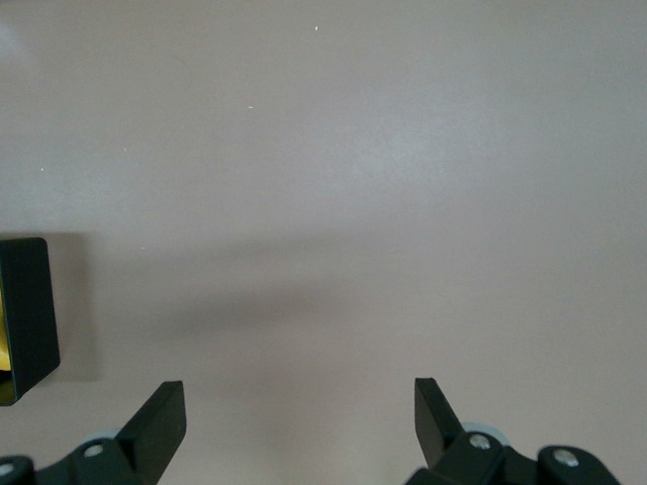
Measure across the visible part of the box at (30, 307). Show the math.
Real span ≈ 23.2 cm
Edge pixels: (30, 237), (30, 389)
Span in pixels = 389 − 237 = 152 px
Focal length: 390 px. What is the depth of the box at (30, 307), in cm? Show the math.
Depth = focal length × real span ÷ span in pixels = 390 × 23.2 ÷ 152 = 59.5 cm
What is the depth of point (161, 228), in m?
0.618
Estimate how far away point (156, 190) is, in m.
0.609
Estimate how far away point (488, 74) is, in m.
0.563
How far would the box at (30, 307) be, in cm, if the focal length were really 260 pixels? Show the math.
Depth = focal length × real span ÷ span in pixels = 260 × 23.2 ÷ 152 = 39.7 cm
